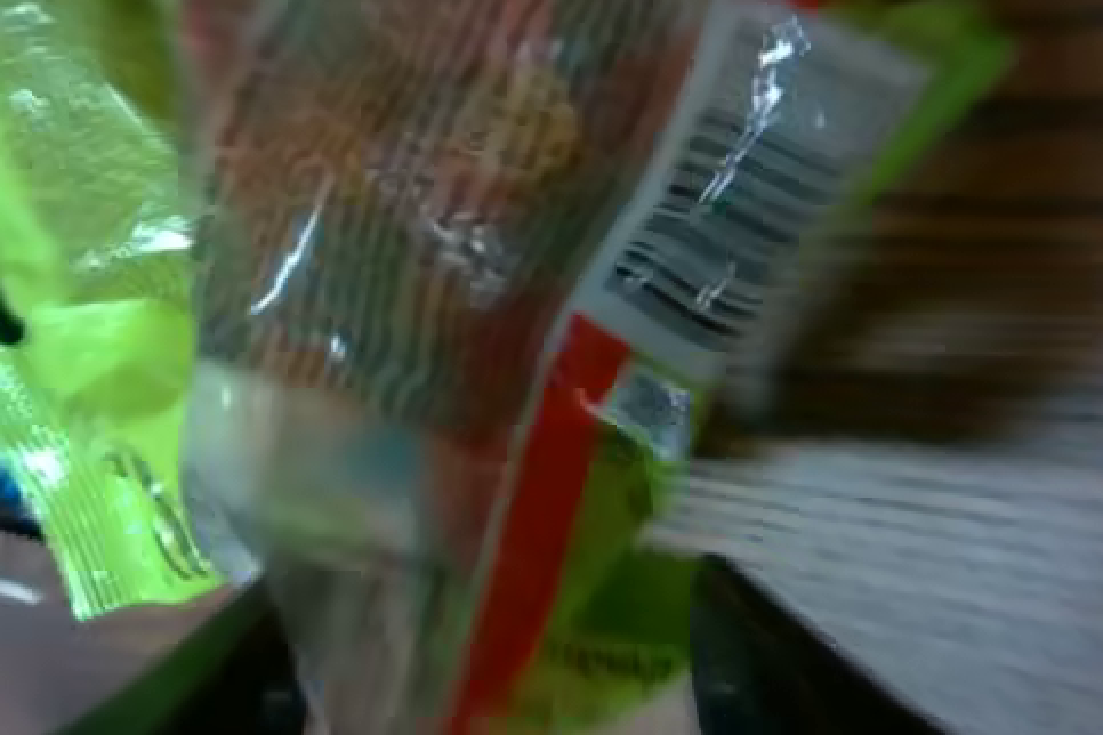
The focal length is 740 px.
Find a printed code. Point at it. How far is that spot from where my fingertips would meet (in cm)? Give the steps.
Where the fingertips would meet: at (498, 592), depth ≈ 9.5 cm
Printed code: at (798, 110), depth ≈ 7.4 cm
Ahead = object depth - fingertip depth = 7.4 - 9.5 = -2.1 cm
Right of the fingertips ≈ 3.0 cm
Down from the fingertips ≈ -5.6 cm
Distance = sqrt(ahead^2 + right^2 + down^2) = sqrt((-2.1)^2 + 3.0^2 + (-5.6)^2) = 6.7 cm
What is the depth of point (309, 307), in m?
0.083
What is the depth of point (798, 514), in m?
0.112
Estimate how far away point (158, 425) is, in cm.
11.4
